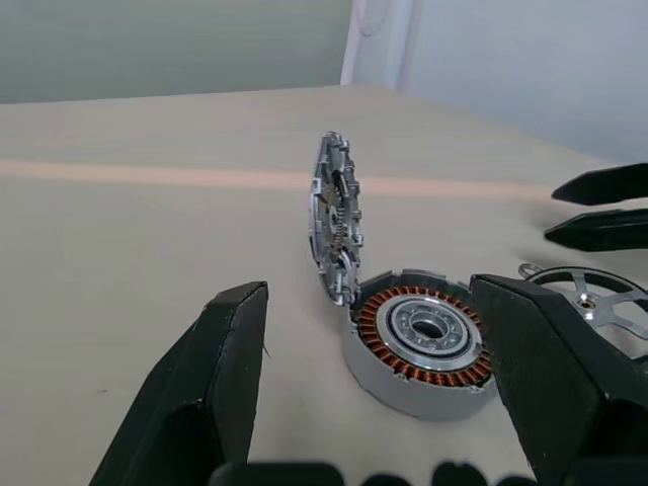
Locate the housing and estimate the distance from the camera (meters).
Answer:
(422, 343), 0.161 meters

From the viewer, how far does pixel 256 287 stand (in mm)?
95

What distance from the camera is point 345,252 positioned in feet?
0.585

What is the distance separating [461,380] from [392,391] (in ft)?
0.085

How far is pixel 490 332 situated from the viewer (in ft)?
0.309

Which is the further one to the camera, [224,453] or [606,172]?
[606,172]

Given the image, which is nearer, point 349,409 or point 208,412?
point 208,412

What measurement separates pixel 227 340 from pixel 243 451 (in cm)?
2.2

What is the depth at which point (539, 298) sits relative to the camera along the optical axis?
78 mm

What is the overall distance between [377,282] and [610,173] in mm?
207

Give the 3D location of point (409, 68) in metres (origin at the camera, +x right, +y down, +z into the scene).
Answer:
(0.211, -0.433, 0.973)

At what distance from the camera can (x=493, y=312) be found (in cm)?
9.3

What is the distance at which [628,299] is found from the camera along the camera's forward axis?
19.3 centimetres

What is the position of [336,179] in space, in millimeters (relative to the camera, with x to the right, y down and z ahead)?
(6, -28, 172)

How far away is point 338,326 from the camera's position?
0.662 ft

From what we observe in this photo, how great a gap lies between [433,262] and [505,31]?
2.527 ft

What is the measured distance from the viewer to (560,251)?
0.944 feet

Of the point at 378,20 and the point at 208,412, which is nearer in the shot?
the point at 208,412
